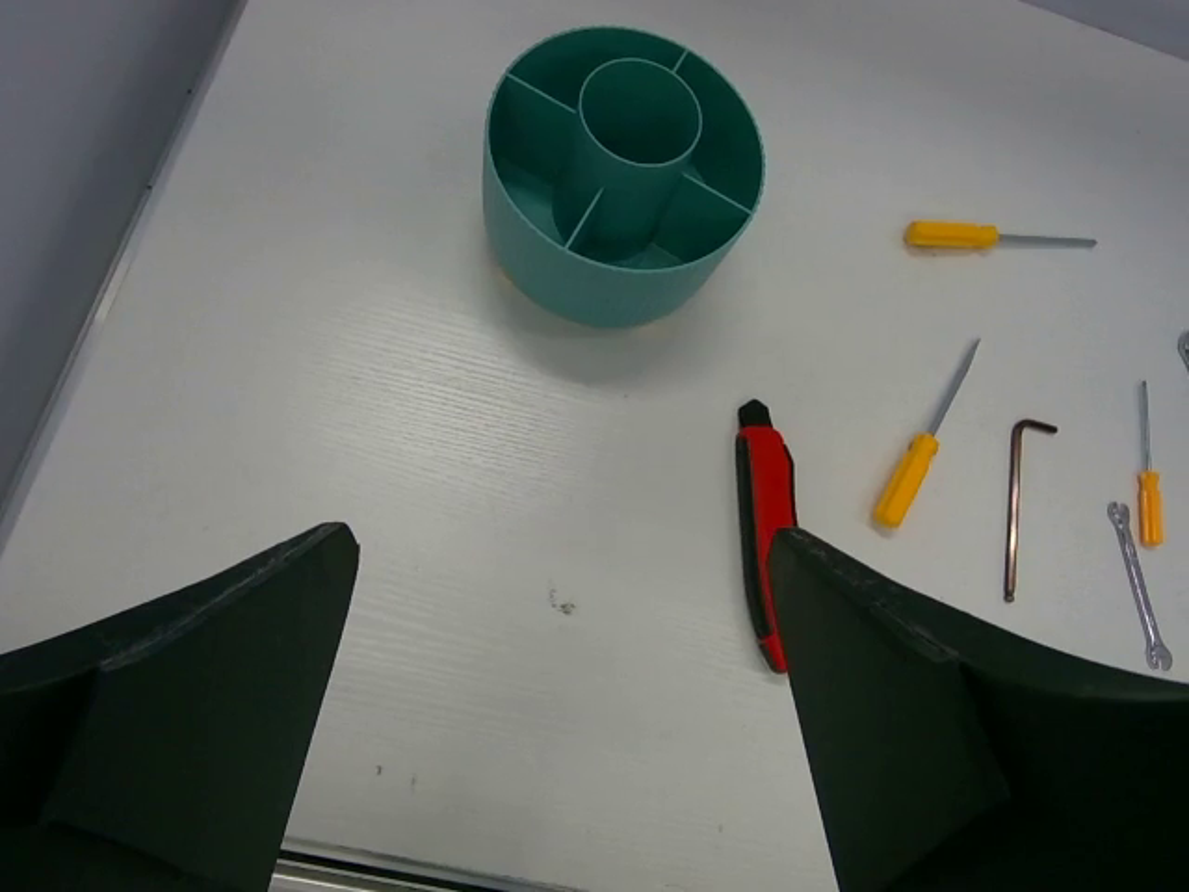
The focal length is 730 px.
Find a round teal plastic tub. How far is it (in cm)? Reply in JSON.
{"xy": [638, 223], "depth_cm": 39.2}
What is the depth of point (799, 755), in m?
0.405
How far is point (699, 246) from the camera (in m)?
0.417
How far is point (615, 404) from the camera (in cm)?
43.6
